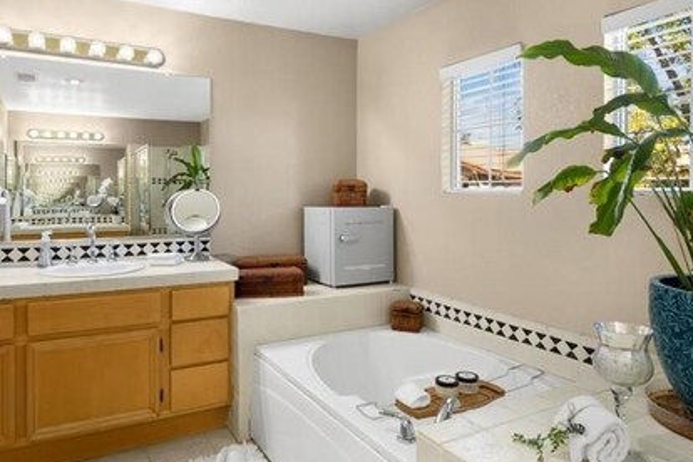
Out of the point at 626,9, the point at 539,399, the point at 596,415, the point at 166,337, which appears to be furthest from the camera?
the point at 166,337

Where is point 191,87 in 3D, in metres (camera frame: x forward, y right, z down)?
(3.08, -1.01, -0.93)

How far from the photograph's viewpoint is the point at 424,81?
10.1 ft

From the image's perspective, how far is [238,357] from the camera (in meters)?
2.68

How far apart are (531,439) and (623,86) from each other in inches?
60.1

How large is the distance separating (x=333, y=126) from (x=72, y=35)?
5.88ft

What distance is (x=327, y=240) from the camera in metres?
3.22

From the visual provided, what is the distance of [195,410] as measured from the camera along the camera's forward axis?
2670 mm

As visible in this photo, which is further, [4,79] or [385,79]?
[385,79]

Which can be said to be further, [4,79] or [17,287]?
[4,79]

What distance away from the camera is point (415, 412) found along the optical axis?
2.18 meters

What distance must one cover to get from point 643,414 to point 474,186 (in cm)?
153

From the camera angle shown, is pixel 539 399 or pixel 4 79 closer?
pixel 539 399

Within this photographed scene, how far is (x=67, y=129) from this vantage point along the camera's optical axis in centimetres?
278

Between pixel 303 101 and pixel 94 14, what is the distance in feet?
4.70

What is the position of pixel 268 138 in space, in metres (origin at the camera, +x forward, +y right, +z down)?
(3.36, -0.55, -0.65)

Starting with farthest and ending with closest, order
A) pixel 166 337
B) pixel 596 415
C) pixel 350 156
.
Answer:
pixel 350 156
pixel 166 337
pixel 596 415

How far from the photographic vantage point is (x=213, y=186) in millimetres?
3163

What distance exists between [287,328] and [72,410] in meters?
1.14

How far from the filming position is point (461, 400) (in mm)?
2241

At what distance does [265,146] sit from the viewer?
335 cm

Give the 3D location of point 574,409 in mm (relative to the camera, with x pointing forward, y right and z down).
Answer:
(1331, 577, 452)

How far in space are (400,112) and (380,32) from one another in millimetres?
631
